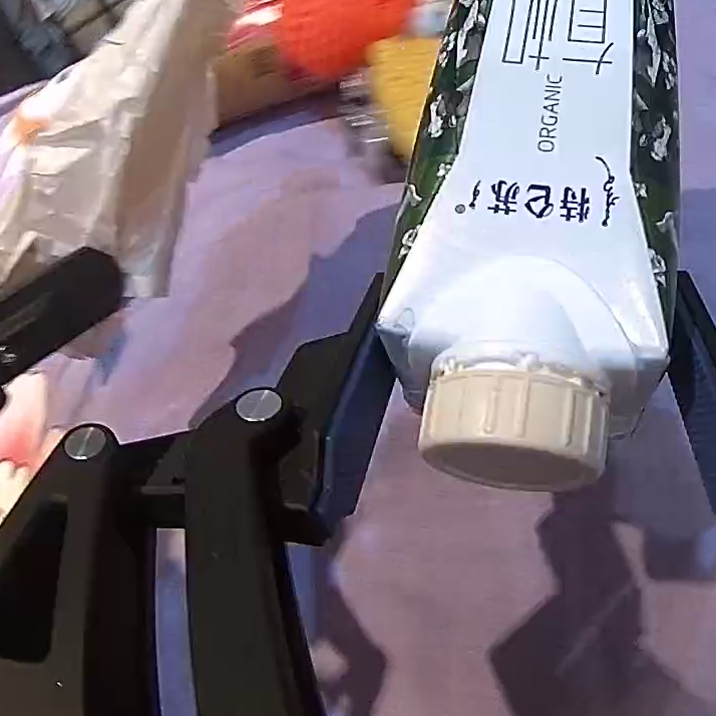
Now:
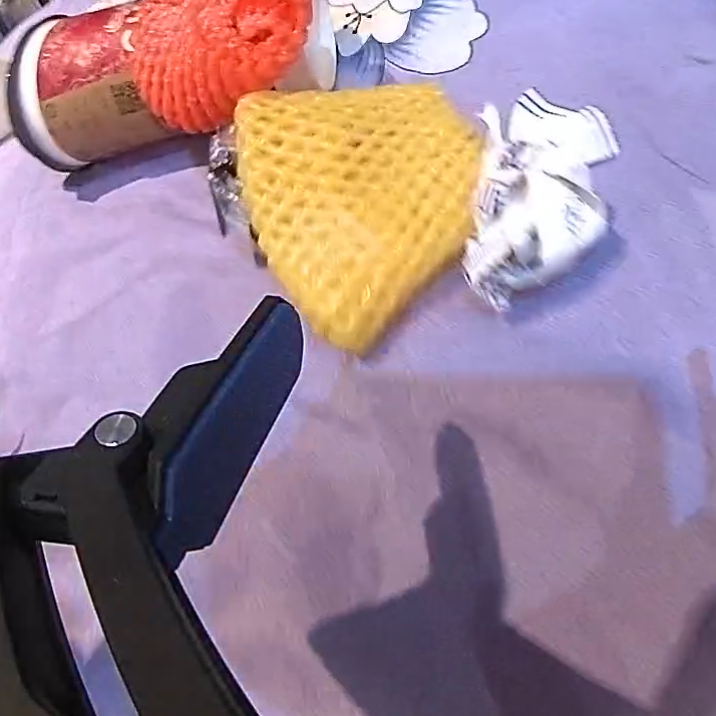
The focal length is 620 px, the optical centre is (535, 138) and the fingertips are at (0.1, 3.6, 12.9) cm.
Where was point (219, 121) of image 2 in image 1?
[351, 66]
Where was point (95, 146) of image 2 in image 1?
[229, 108]
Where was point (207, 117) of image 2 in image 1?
[343, 62]
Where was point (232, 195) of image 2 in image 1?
[366, 119]
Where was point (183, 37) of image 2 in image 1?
[324, 1]
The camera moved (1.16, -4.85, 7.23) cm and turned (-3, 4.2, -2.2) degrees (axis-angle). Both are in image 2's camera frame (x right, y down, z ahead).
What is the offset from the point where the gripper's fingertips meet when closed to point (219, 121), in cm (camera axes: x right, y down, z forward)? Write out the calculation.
In image 1: (351, 66)
Lens distortion: large, but it mostly cancels out here
With the camera's turn undone = (351, 66) rotated by (3, -4.2, 2.2) degrees = (302, 22)
Disparity in y = 22 - 121 = -99 px
Pixels from centre = 22 - 138 = -116 px
Depth = (focal length * move down - pixels from centre * move ahead) / disparity = (620 * (-4.85) - (-116) * 7.23) / (-99) = (-3007 - (-838.68)) / (-99) = -2168.32 / (-99) = 21.9 cm
Right of the camera ≈ -12.4 cm
Down from the camera ≈ -0.6 cm
Offset = (right, down, depth) - fingertips = (-12.4, -0.6, 21.9) - (0.1, 3.6, 12.9) = (-12.5, -4.2, 9.0) cm
If I closed now, would that point be between the fingertips? no
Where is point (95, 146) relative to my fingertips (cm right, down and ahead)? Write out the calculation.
In image 1: (229, 108)
Lens distortion: too large to triangulate
Depth by eye ≈ 24.3 cm
Right of the camera ≈ -21.2 cm
Down from the camera ≈ 0.4 cm
Offset = (right, down, depth) - fingertips = (-21.2, 0.4, 24.3) - (0.1, 3.6, 12.9) = (-21.3, -3.2, 11.4) cm
If I closed now, would that point be between the fingertips? no
